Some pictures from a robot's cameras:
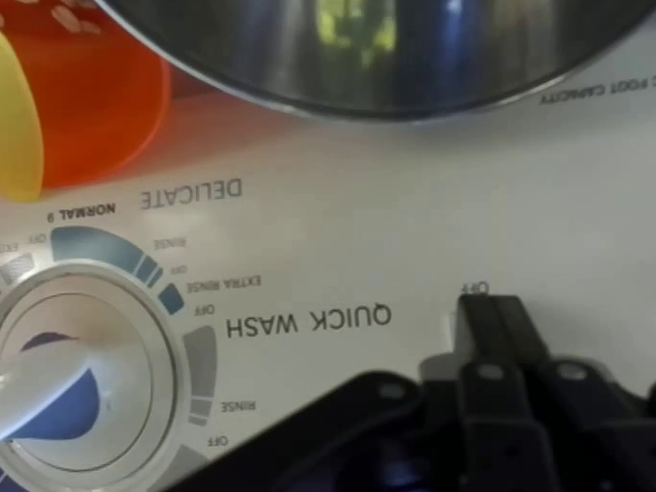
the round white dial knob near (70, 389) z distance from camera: 19 cm
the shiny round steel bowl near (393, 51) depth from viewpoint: 15 cm
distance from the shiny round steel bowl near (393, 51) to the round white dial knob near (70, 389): 12 cm
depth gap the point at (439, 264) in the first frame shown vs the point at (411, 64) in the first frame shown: 3 cm
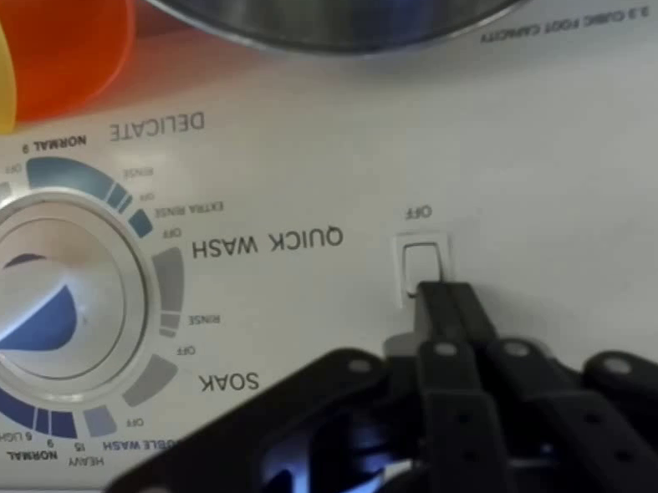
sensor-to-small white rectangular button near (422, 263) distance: 17 cm
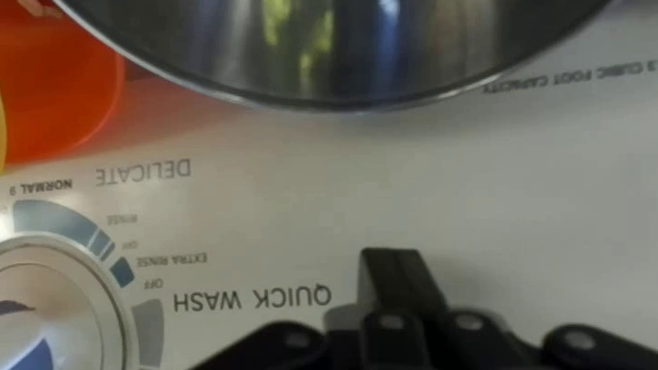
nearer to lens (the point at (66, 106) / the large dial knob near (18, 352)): the large dial knob near (18, 352)
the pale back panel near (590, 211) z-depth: 17 cm
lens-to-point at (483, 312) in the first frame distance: 15 cm
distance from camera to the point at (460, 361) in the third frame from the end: 15 cm
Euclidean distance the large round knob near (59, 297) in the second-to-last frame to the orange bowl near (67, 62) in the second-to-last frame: 7 cm
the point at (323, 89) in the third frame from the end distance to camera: 16 cm
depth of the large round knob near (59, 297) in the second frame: 18 cm
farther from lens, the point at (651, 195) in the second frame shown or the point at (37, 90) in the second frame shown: the point at (37, 90) in the second frame shown
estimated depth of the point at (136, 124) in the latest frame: 20 cm
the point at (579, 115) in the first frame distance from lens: 18 cm
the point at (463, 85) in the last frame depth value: 15 cm
